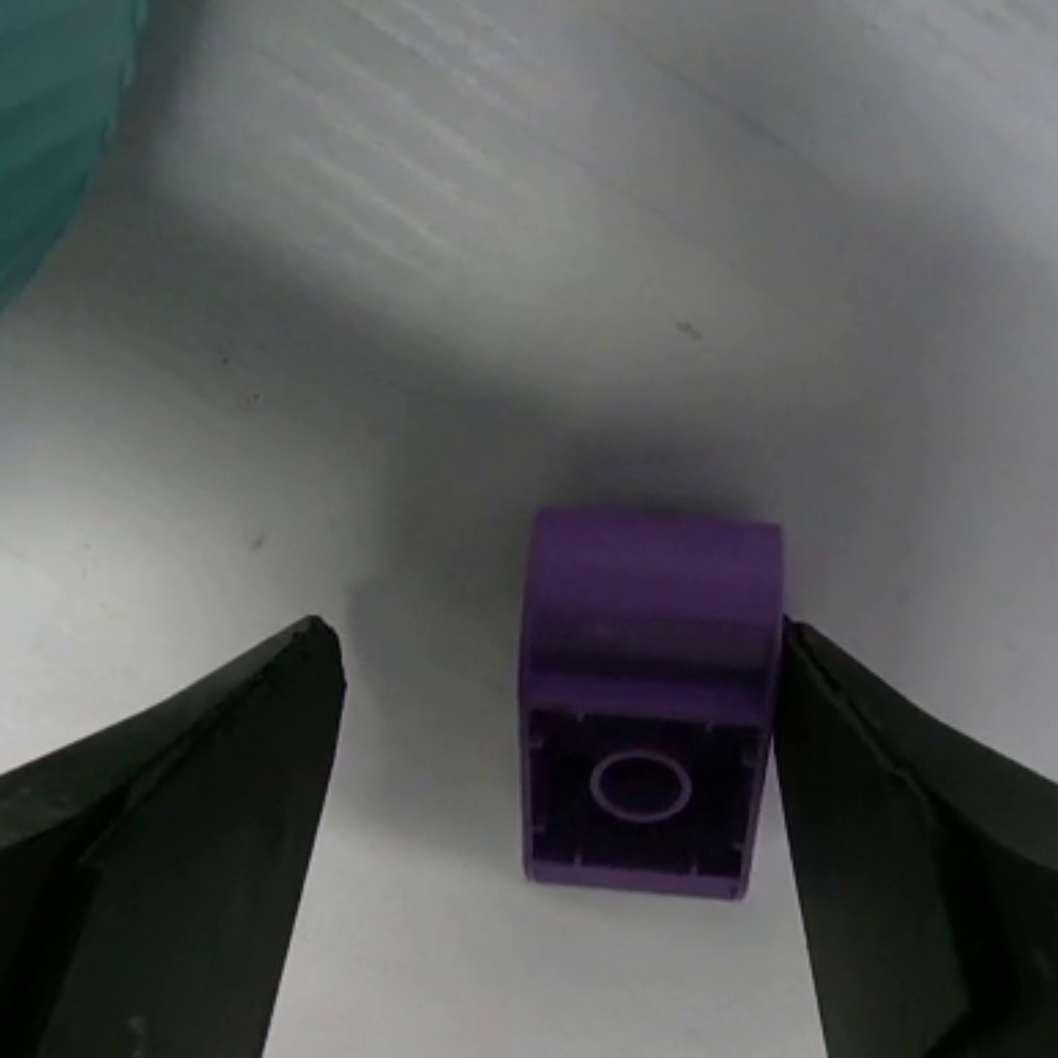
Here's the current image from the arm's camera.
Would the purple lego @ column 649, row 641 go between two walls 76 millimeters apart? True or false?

true

